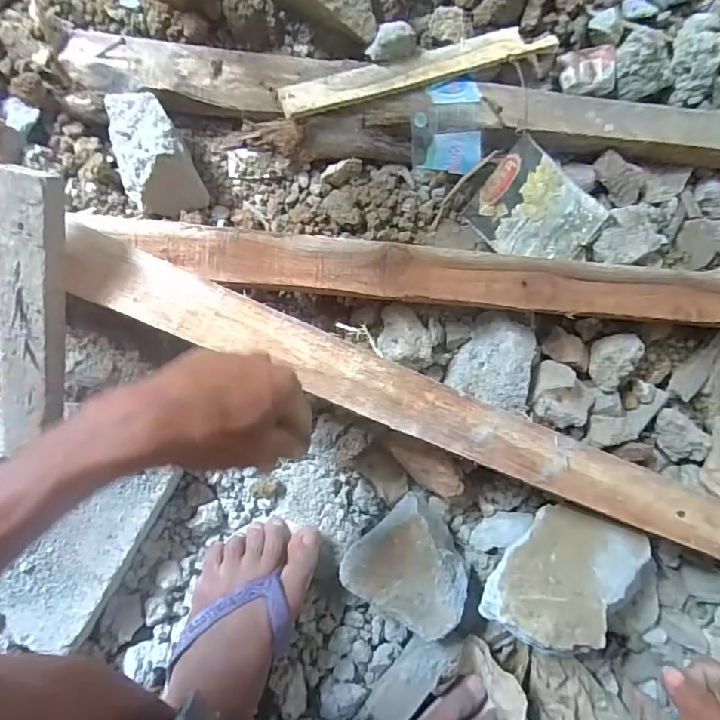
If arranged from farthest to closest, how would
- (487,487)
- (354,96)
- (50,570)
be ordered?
(487,487)
(354,96)
(50,570)

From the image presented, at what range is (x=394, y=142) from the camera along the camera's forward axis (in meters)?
0.534

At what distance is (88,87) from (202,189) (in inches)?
6.11

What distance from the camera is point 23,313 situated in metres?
0.382

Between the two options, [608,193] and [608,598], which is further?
[608,193]

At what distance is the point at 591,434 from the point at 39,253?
546 millimetres

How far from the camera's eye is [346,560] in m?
0.497

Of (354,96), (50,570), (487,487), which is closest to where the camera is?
(50,570)

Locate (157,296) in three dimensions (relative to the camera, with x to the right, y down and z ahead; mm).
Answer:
(-166, -52, 409)

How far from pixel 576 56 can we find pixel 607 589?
563mm

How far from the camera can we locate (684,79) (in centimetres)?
57.8

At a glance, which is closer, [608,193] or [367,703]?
[367,703]

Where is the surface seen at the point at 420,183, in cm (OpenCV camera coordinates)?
(6.8, -19.8, 56.0)

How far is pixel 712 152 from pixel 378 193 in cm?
37.3

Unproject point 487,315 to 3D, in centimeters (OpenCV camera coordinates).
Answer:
(13.7, -4.8, 53.6)

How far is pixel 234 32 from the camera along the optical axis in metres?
0.536

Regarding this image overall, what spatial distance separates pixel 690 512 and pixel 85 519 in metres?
0.559

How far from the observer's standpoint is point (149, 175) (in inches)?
19.40

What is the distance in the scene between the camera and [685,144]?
21.84 inches

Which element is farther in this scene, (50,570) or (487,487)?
(487,487)

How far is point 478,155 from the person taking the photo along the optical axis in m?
0.543

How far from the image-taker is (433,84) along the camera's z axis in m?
0.527

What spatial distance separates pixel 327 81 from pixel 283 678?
2.006 ft
